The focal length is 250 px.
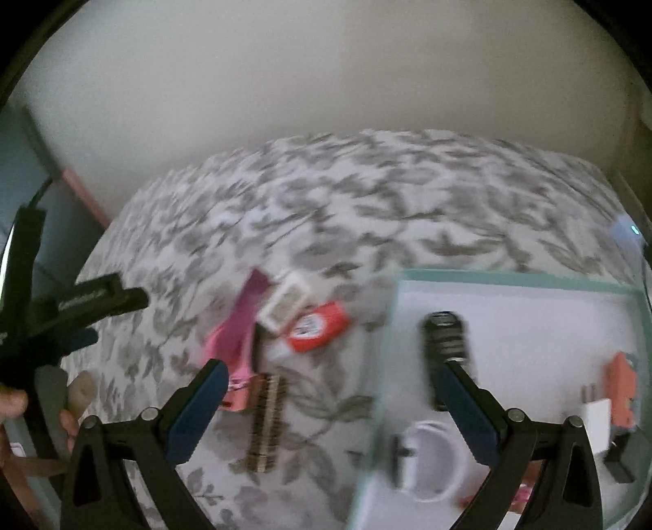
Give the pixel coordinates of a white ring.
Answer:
(432,461)

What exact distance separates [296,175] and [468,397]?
358mm

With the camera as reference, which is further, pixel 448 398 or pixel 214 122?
pixel 214 122

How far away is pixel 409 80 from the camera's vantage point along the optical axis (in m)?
0.31

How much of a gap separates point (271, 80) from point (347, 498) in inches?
24.73

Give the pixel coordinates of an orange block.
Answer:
[622,387]

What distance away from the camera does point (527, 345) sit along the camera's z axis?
0.15 meters

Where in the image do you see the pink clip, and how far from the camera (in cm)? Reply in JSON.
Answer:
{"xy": [241, 347], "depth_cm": 18.4}

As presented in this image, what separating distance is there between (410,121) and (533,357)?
0.43m

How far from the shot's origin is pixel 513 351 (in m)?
0.15

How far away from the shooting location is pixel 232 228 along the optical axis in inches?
12.62

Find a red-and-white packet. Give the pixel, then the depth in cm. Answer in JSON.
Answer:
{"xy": [318, 328], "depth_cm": 19.2}

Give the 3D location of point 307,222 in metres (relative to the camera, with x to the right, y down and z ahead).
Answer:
(-0.027, -0.075, 0.284)

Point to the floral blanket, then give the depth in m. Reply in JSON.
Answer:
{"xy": [367, 196], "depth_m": 0.281}

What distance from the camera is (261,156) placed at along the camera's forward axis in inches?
16.84

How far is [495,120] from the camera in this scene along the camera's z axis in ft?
1.00

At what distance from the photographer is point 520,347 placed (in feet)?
0.50

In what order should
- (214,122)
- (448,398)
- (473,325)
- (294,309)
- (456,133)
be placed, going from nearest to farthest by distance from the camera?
(448,398) < (473,325) < (294,309) < (456,133) < (214,122)

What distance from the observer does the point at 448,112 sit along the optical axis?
13.18 inches

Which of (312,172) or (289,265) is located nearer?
(289,265)

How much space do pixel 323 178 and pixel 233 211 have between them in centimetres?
14.1

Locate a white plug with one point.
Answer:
[597, 420]

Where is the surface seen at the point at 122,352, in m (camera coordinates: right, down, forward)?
(-0.298, 0.094, 0.257)
